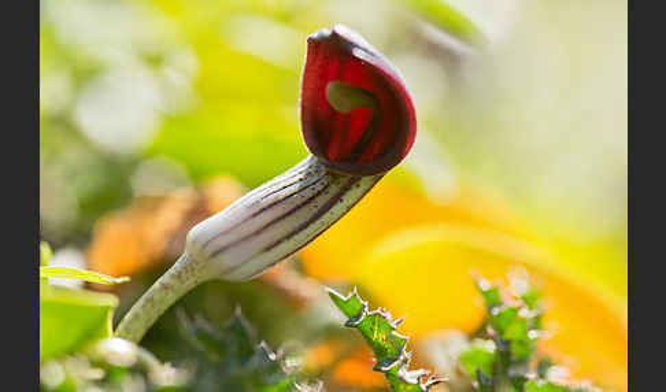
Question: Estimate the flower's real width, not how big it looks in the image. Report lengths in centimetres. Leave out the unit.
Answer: 1.5

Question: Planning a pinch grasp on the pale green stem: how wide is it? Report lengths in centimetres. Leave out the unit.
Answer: 0.4

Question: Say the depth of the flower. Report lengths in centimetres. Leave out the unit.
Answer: 18.5

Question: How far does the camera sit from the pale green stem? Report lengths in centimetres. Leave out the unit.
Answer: 19.0

